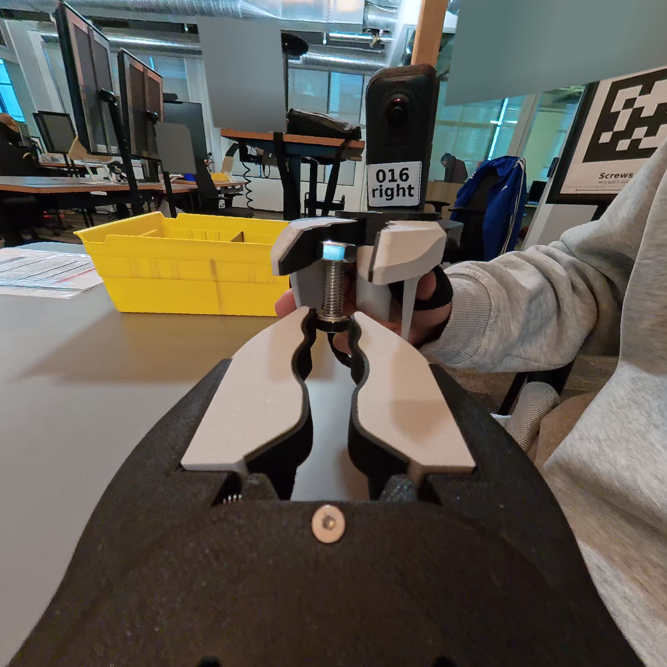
Camera-wise, the grey table @ 108,379 or the silver hex bolt @ 332,285, which is closer? Tell me briefly.
The silver hex bolt.
Check whether the grey sleeve @ 523,306 lies at a greater depth than the nut @ 332,319. Yes or no?
yes
Distance from camera to the yellow divided bin @ 180,274: does it exceed 0.7 m? Yes or no?
no
Report the depth value at the spot at 439,30. Report lengths in m. Round it. Tell me briefly.
Roughly 2.05 m from the viewpoint.
Which one's nearer, the spot at 401,245 or the spot at 610,289? Tell me briefly.
Pretty sure it's the spot at 401,245.
